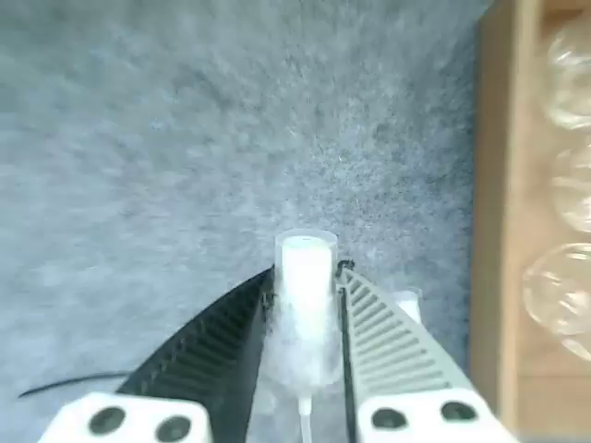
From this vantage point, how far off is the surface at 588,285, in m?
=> 0.168 m
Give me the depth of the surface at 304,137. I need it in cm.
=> 16.7 cm
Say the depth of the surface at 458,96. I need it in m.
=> 0.157 m
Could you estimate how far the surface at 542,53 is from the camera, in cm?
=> 14.9 cm
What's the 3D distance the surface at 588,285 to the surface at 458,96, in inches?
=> 3.7 in
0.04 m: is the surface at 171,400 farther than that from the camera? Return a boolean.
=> true
